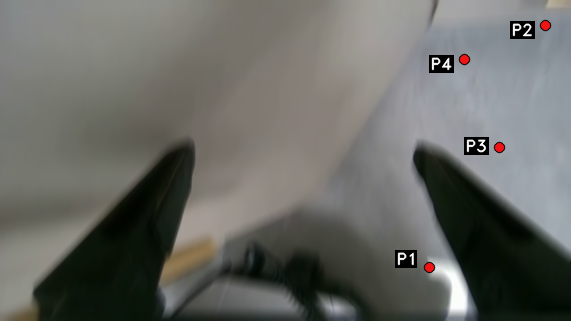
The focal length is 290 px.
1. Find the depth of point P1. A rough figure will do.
0.59 m
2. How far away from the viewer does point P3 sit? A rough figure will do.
0.56 m
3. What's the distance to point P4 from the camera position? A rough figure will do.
0.59 m
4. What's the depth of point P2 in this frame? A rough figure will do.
0.56 m
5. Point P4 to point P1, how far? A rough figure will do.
0.43 m
